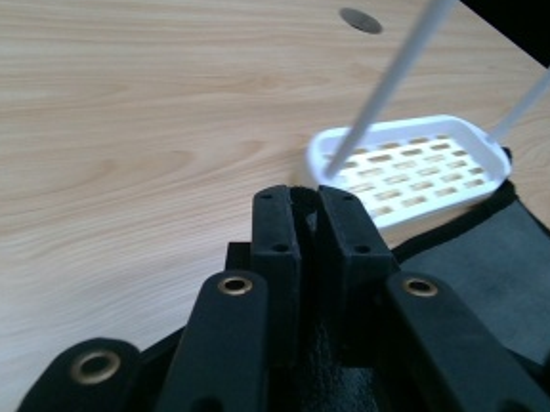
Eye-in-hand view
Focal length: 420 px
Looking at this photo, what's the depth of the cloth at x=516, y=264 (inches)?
Roughly 10.4 in
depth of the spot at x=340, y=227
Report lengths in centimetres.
Roughly 8.9 cm
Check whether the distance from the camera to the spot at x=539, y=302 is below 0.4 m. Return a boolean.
True
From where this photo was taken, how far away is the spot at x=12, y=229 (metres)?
Roughly 0.174 m
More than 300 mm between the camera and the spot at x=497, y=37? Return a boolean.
True
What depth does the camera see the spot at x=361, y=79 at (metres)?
Roughly 0.357 m
